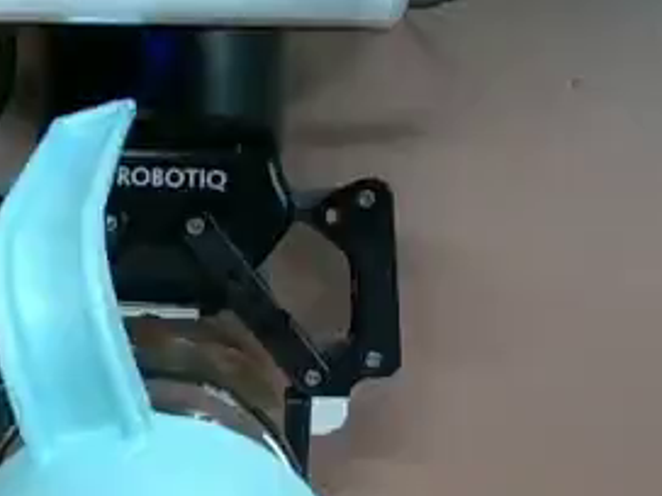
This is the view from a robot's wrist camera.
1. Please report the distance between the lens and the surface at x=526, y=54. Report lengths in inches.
Somewhere near 15 inches.
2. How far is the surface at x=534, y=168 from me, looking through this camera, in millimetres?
368 millimetres from the camera.
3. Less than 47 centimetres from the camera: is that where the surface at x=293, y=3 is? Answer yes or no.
yes
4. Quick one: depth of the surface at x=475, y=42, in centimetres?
Its depth is about 37 centimetres.
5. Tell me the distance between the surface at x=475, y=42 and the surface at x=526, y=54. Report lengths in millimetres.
Around 20 millimetres, point to point.
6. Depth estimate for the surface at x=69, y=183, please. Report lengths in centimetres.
That's 15 centimetres.
